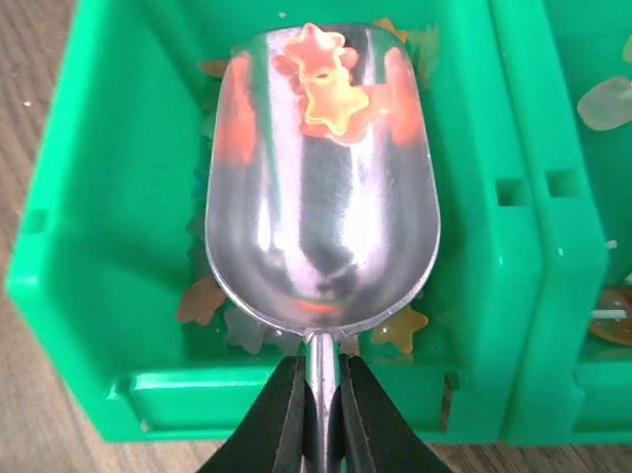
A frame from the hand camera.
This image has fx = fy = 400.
nearest to cam (the surface at (x=49, y=130)|the surface at (x=614, y=182)): surface at (x=49, y=130)
distance from camera to the green bin located at (x=112, y=247) (mm): 118
d(the surface at (x=277, y=93), the scoop located at (x=322, y=195)) (mm): 34
the scoop located at (x=322, y=195) or the surface at (x=61, y=443) in front: scoop located at (x=322, y=195)
Euclidean distance the green bin located at (x=112, y=247) to the surface at (x=479, y=340) (mm): 104
